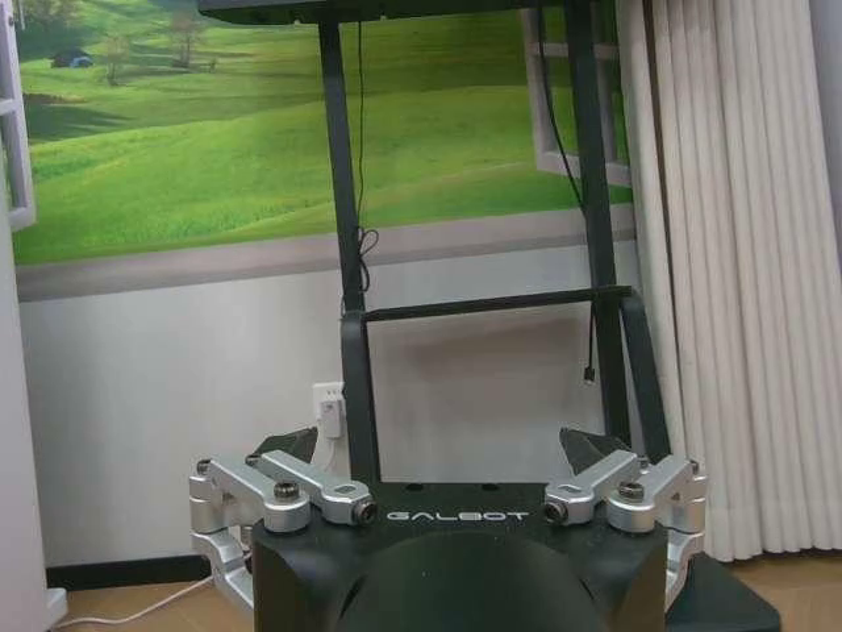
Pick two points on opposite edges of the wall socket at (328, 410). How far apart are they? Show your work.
Actual size ≈ 12.2 cm
Endpoints: (327, 384), (330, 437)
Apparent size = √((330 - 327)² + (437 - 384)²) = 53 px
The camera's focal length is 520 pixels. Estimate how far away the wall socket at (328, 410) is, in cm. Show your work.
Distance from the camera = focal length × actual size / apparent size = 520 × 12.2 / 53 = 119.7 cm
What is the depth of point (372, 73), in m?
1.177
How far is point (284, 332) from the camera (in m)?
1.194
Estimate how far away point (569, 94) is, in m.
1.174
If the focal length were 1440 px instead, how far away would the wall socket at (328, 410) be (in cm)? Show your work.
Distance from the camera = focal length × actual size / apparent size = 1440 × 12.2 / 53 = 331.5 cm
